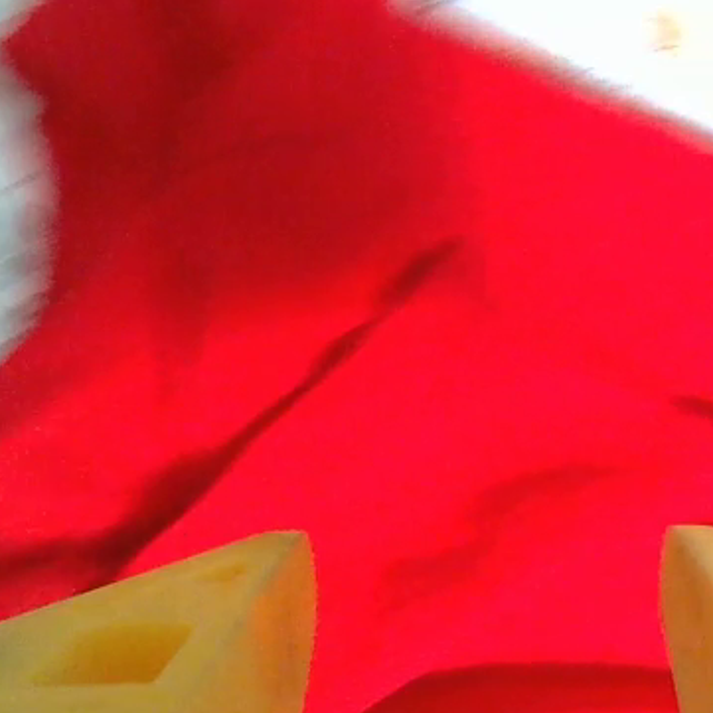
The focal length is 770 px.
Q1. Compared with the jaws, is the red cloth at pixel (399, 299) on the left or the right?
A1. Hmm, left.

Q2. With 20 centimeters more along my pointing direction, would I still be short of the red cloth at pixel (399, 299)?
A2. no

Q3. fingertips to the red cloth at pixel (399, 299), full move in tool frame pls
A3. Move 2.2 centimeters to the left, 2.1 centimeters down and 11.1 centimeters forward.

